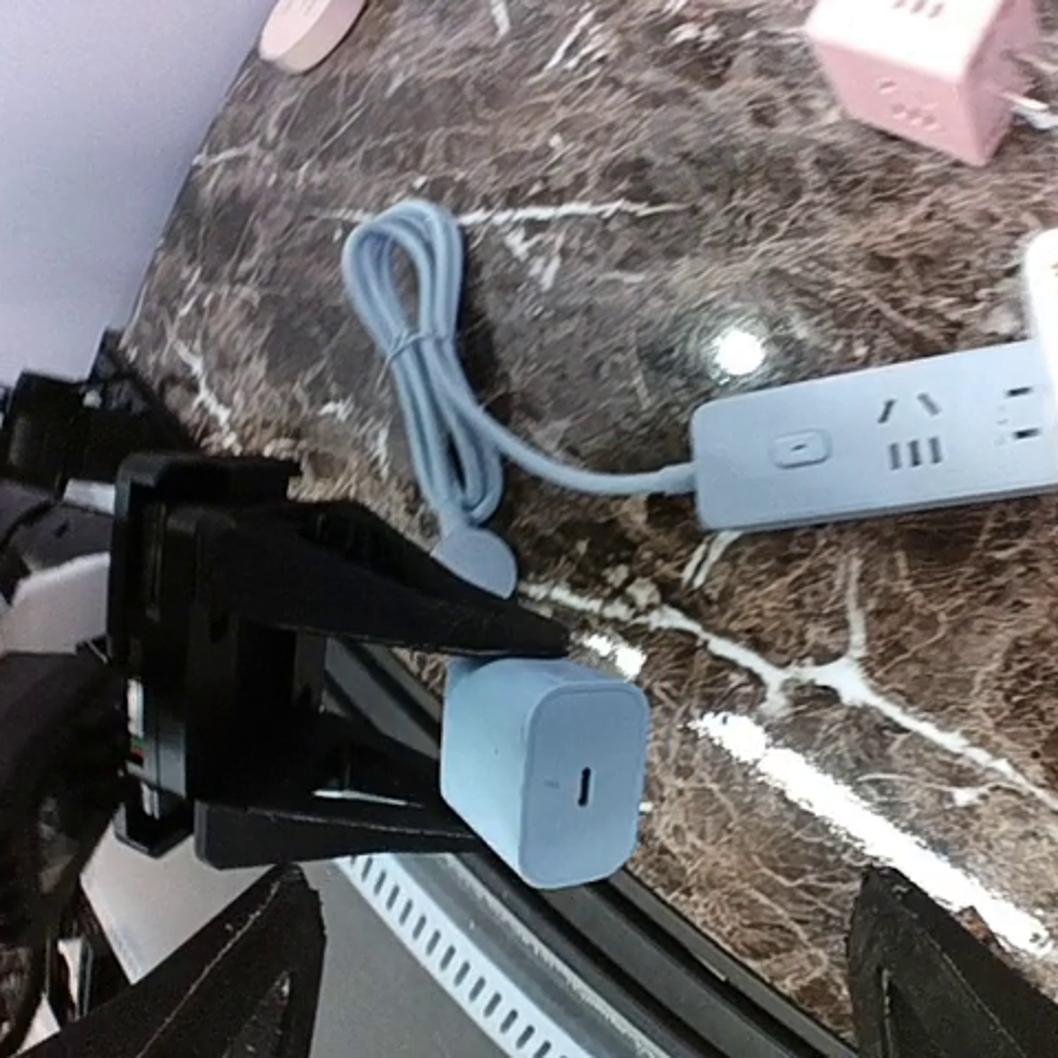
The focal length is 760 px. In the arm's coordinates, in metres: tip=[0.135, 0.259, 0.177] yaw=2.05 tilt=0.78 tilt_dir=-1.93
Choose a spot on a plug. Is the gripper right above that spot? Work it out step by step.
Plug: pixel (926, 71)
Spot straight below the gripper: (872, 729)
Error right in the image ≈ 0.047 m
Error up in the image ≈ 0.200 m
Image right, in the arm's axes = (cos(yaw), sin(yaw)) = (cos(2.05), sin(2.05)) = (-0.461, 0.887)
Image up, in the arm's axes = (-sin(yaw), cos(yaw)) = (-0.887, -0.461)
Move = error right · image right + error up · image up = 0.047 · (-0.461, 0.887) + 0.200 · (-0.887, -0.461) = (-0.199, -0.051) m
New position = tip + move = (0.135, 0.259) + (-0.199, -0.051) = (-0.064, 0.208) m
Length of the move = √((-0.199)² + (-0.051)²) = 0.205 m
Lined up (within 0.02 m)? 0.205 ≥ 0.02, so no
